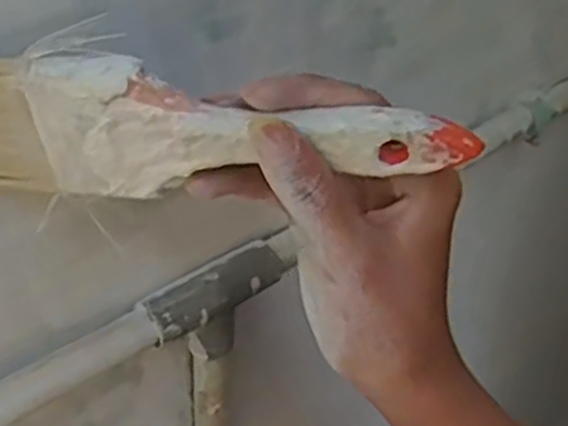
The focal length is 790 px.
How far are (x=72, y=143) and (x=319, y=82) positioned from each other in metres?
0.100

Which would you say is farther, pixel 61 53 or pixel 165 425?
pixel 165 425

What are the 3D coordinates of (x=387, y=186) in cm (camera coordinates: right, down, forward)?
(4.0, -1.0, 30.6)

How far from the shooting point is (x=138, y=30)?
0.355 metres

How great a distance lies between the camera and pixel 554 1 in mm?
555

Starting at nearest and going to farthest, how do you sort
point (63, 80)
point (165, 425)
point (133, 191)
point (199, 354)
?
point (63, 80), point (133, 191), point (199, 354), point (165, 425)

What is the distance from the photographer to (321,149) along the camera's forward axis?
289 millimetres

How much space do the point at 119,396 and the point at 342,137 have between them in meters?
0.269

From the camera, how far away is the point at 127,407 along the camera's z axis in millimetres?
489

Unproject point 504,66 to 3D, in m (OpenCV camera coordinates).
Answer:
(0.157, -0.104, 0.569)

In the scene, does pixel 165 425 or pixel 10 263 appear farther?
pixel 165 425

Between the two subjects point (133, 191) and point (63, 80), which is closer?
point (63, 80)

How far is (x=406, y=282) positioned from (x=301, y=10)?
184 mm

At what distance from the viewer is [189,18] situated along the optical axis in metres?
0.375

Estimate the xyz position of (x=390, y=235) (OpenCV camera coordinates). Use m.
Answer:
(0.040, 0.009, 0.298)

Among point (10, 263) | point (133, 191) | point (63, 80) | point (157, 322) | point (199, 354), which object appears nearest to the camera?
point (63, 80)

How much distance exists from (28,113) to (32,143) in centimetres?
1.5

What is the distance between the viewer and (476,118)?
1.900 feet

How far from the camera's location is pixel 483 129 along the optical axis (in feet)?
1.924

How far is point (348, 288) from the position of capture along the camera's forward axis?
290 millimetres

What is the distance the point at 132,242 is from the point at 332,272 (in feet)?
0.511

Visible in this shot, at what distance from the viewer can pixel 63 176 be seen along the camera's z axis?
32.0cm

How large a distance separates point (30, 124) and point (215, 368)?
0.227 metres
